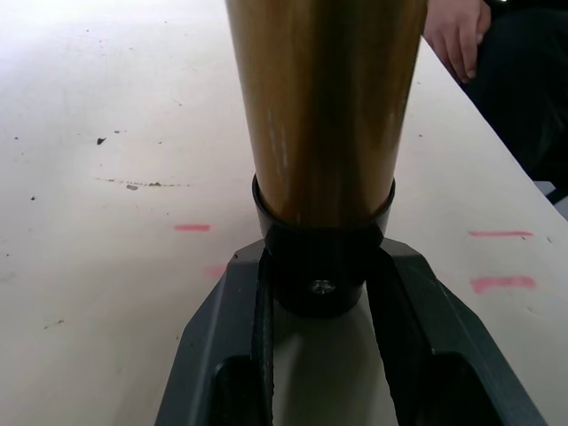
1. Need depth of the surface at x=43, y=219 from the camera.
Along the camera's viewing axis, the surface at x=43, y=219 is 4.2 inches out.
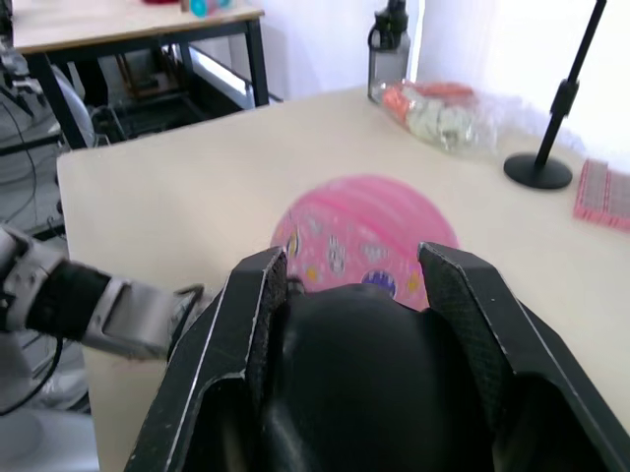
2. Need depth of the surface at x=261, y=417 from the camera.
Along the camera's viewing axis, the surface at x=261, y=417 is 2.5 inches out.
